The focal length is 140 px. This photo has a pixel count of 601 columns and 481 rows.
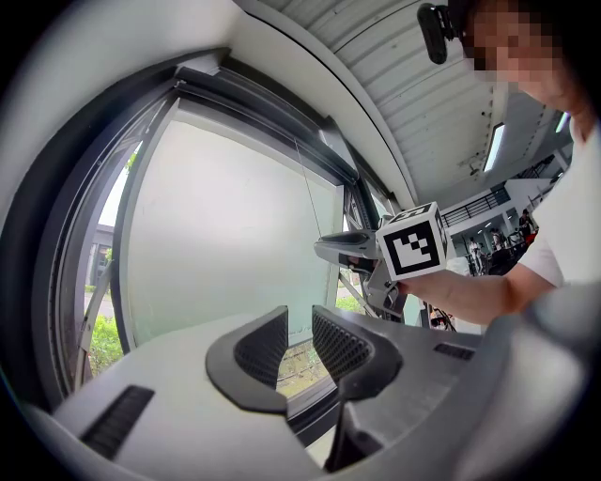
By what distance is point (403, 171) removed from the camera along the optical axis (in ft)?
5.64

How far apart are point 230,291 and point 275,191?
373 millimetres

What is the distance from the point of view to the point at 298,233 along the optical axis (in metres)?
0.57

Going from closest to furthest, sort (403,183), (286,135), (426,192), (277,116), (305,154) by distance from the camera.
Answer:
(277,116), (286,135), (305,154), (403,183), (426,192)

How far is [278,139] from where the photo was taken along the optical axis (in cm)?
44.1

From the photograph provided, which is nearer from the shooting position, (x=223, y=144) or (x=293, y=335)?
(x=223, y=144)

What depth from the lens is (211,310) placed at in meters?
0.35

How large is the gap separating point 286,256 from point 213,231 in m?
0.27

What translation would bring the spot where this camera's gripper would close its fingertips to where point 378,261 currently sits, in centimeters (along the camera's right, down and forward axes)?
(9.5, -2.5, 5.7)

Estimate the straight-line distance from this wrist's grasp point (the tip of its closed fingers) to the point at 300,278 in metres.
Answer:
0.47

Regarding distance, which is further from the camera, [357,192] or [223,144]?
[357,192]

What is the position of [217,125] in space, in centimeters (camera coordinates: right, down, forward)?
(-26.4, -37.1, 35.0)

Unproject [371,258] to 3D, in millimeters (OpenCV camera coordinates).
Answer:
(94, 25, 171)

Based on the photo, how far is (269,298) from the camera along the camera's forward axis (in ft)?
1.56

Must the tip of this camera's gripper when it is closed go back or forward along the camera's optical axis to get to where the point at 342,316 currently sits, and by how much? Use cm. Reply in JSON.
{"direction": "back", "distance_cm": 2.4}

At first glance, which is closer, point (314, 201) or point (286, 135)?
point (286, 135)

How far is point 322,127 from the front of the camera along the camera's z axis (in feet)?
3.23

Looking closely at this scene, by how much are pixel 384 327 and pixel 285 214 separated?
0.49 meters

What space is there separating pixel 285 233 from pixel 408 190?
8.445ft

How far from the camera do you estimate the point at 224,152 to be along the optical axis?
14.87 inches

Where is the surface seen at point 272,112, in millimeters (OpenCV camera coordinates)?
(-80, -392, 347)

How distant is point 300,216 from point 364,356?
0.54 m

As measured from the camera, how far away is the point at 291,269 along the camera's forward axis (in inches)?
21.38

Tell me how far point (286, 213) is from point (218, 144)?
0.34 metres

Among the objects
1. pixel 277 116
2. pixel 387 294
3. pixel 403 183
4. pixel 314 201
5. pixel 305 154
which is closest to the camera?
pixel 387 294

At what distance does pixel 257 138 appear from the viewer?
1.424 feet

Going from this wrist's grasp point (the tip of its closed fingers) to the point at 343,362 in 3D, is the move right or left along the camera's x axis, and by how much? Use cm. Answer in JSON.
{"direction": "right", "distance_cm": 2.0}
